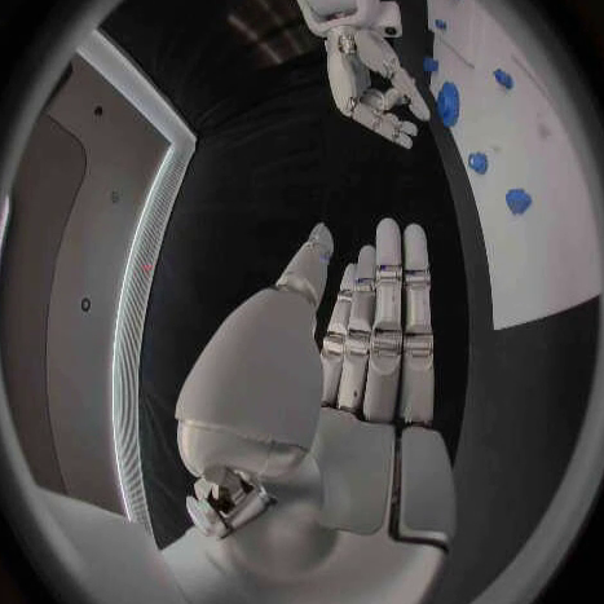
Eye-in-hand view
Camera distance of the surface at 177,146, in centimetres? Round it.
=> 122
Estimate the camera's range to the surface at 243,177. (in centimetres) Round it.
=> 94
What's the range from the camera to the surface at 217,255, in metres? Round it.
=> 0.84
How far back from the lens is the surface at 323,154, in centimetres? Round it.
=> 77
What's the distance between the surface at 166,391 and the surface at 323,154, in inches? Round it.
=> 51
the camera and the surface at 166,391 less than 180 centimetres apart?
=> yes
